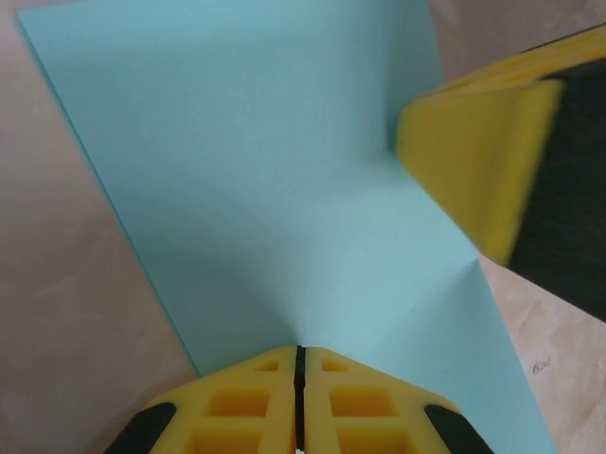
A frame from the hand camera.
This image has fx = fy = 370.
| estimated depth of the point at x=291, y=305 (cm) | 9 |
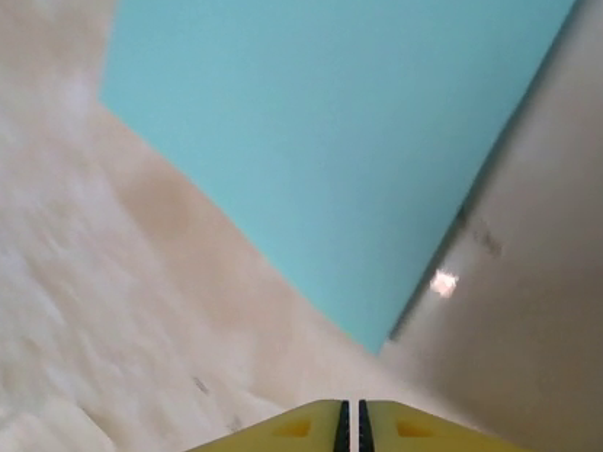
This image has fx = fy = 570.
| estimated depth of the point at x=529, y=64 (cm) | 8 |
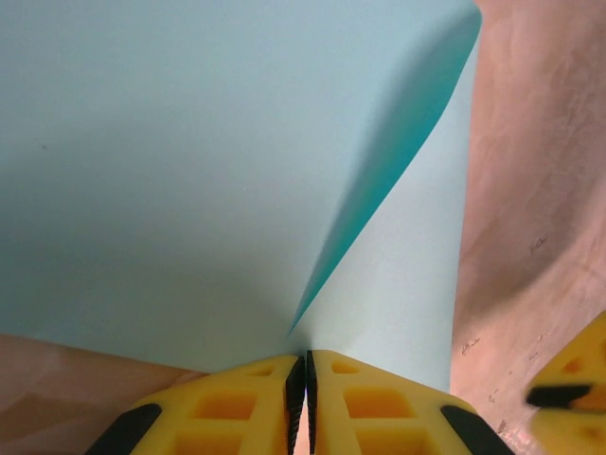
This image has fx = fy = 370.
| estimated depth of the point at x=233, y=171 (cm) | 7 |
